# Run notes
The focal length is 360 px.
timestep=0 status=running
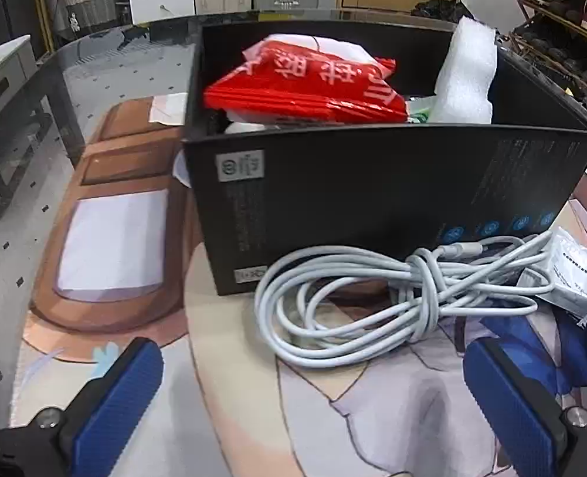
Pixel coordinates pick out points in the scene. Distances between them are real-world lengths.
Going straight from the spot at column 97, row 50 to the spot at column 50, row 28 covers 1.900 meters.
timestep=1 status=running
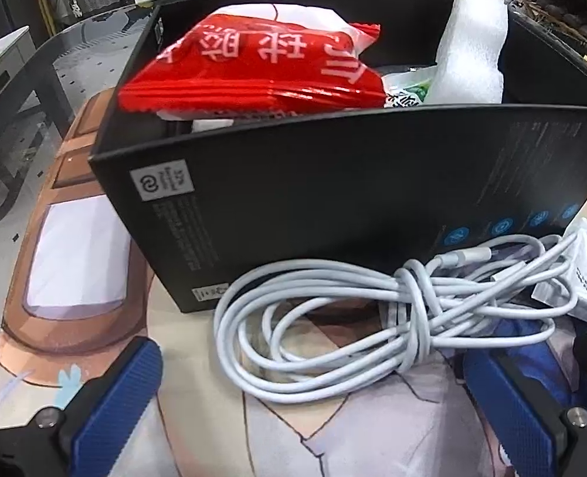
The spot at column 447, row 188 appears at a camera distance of 0.097 meters.
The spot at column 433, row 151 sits 0.084 meters from the camera.
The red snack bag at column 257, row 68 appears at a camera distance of 0.073 meters.
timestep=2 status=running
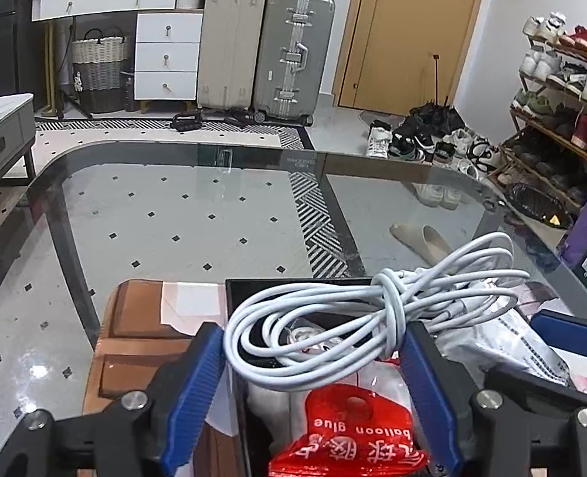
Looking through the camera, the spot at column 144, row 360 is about 0.213 meters away.
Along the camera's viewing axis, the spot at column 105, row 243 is 0.325 meters out.
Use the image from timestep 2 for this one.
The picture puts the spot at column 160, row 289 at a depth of 0.264 meters.
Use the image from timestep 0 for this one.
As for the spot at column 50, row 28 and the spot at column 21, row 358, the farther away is the spot at column 50, row 28.
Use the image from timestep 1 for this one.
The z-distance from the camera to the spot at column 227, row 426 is 0.103 meters.
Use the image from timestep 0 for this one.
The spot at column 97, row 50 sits 0.419 meters from the camera.
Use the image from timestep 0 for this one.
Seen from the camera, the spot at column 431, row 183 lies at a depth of 0.119 meters.
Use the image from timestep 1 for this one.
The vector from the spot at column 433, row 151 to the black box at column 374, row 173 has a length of 0.016 meters.
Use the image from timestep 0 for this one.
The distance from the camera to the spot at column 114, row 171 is 0.197 meters.
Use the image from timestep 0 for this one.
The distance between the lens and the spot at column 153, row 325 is 0.135 meters.
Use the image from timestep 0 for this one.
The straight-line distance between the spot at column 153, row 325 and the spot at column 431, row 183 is 0.119 meters.
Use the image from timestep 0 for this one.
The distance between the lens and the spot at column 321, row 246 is 0.133 meters.
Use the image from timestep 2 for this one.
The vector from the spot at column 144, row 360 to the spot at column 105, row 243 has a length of 0.162 meters.
